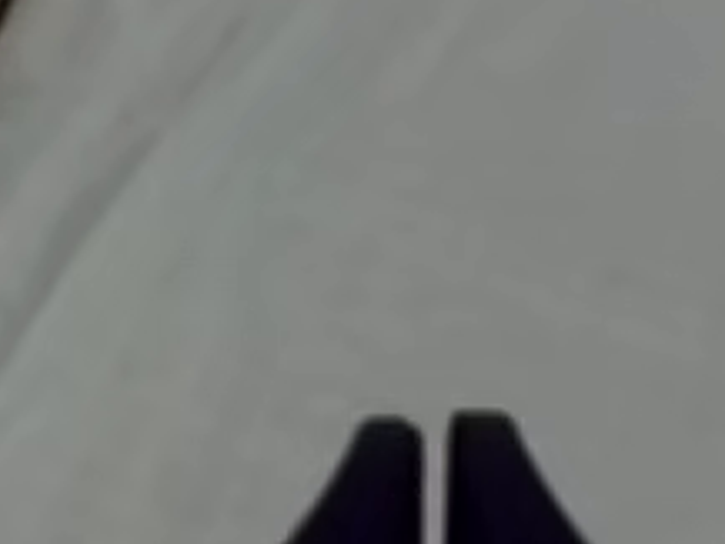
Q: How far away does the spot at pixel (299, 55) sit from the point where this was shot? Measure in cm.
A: 39.2
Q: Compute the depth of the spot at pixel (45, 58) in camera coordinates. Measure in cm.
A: 37.9
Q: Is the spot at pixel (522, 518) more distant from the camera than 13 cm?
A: No.
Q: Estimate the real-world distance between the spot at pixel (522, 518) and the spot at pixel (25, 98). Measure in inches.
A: 11.9
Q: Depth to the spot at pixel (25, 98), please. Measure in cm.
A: 36.7
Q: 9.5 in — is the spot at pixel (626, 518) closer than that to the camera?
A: No.
